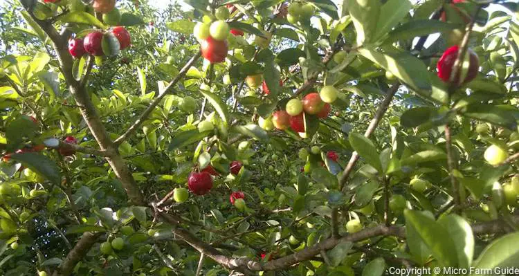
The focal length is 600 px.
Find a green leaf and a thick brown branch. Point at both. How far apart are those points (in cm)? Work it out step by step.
Green leaf: pixel (419, 29), depth ≈ 32.0 cm
Thick brown branch: pixel (157, 100), depth ≈ 43.1 cm
Gap across the image ≈ 16.3 cm
Depth gap = 43.1 − 32.0 = 11.1 cm
Total distance = √(gap across the image² + depth gap²) = √(16.3² + 11.1²) = 19.7 cm
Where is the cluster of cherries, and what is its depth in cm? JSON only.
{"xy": [97, 42], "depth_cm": 41.2}
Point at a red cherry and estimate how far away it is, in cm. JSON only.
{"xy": [450, 63], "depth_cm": 32.5}
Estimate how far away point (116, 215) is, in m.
0.496
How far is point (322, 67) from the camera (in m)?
0.376
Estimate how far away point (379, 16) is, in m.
0.314
